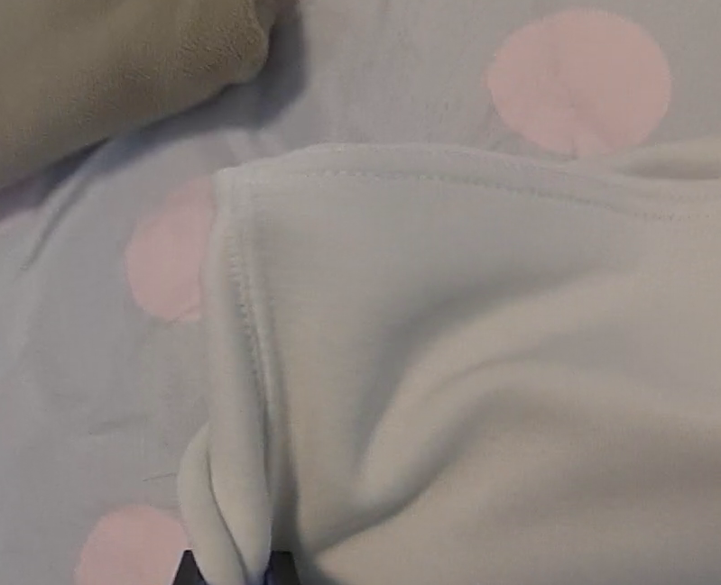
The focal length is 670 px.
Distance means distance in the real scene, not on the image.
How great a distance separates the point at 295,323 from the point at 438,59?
176 mm

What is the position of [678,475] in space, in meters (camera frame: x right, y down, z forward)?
(0.090, 0.046, 0.169)

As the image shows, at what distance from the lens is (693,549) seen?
0.543 ft

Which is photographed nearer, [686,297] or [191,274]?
[686,297]

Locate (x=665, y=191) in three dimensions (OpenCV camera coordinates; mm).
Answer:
(91, -32, 185)

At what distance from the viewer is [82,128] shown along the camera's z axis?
30.0 cm

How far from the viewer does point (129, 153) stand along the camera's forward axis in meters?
0.33

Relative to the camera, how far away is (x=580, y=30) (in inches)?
10.45

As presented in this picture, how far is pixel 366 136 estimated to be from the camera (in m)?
0.28

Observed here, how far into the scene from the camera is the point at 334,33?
30.9cm

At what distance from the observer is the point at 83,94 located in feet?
0.95

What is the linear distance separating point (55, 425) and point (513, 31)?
0.935ft

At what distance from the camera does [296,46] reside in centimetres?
31.5

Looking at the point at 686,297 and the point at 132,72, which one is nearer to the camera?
the point at 686,297

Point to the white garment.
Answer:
(568, 378)

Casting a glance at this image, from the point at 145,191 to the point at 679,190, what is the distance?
24.3 cm

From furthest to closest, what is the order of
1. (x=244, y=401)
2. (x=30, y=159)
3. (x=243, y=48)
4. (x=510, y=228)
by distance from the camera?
(x=30, y=159) > (x=243, y=48) > (x=510, y=228) > (x=244, y=401)

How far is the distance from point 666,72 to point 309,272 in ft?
0.60
